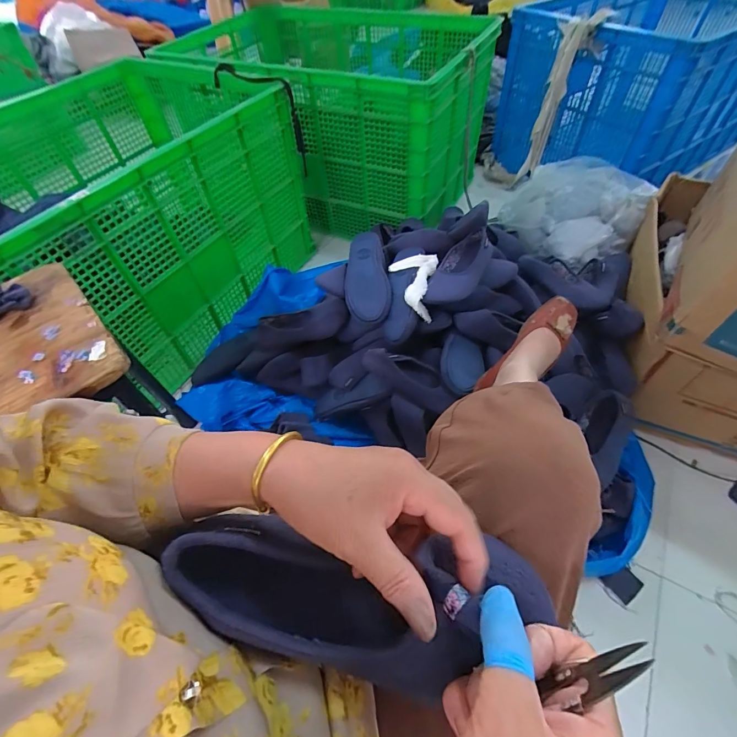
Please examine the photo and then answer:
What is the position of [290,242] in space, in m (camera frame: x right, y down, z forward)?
(-0.278, -0.448, 1.331)

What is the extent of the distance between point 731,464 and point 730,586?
277mm

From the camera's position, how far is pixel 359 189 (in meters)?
1.328

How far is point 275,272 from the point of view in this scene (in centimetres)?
121.0

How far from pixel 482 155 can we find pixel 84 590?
2.046 metres

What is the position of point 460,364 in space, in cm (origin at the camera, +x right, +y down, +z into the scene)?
(20.2, -0.8, 82.4)

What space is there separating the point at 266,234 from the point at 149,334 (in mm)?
469

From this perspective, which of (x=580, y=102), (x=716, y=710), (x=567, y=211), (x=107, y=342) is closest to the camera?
(x=107, y=342)

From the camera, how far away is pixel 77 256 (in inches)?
29.48

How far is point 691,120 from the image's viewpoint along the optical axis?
1349 mm

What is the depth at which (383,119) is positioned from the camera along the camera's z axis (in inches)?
42.58

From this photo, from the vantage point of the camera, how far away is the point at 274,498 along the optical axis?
22.2cm

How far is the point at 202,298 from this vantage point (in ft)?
3.479

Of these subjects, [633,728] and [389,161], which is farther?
[389,161]

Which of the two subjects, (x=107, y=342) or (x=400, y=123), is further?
(x=400, y=123)

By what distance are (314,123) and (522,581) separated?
1355 millimetres

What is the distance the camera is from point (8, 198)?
3.597 feet

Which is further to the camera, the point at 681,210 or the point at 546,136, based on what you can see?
the point at 546,136

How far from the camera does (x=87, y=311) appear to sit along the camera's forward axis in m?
0.538

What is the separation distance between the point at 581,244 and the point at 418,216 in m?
0.515

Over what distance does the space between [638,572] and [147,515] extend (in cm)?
91.1

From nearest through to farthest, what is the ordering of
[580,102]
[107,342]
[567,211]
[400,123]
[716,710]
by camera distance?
1. [107,342]
2. [716,710]
3. [400,123]
4. [567,211]
5. [580,102]

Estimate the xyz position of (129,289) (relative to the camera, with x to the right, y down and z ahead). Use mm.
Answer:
(-555, -183, 870)
